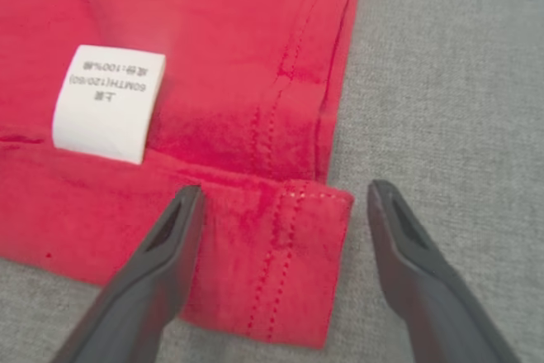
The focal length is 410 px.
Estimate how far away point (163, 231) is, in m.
0.090
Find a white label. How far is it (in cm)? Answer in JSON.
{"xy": [108, 106], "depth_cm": 10.9}
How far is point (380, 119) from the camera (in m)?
0.131
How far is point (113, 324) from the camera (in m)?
0.068
